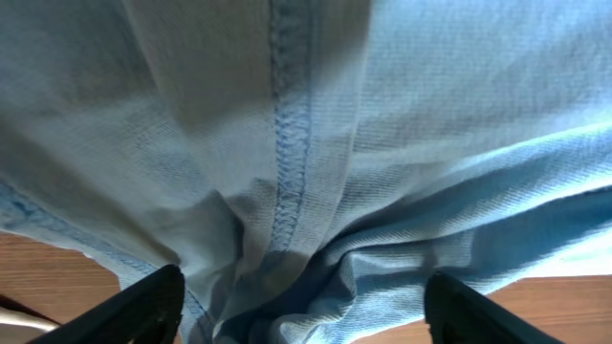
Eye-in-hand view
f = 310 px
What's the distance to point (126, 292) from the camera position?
7.2 centimetres

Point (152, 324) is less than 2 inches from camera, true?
no

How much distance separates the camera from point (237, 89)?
6.0 centimetres

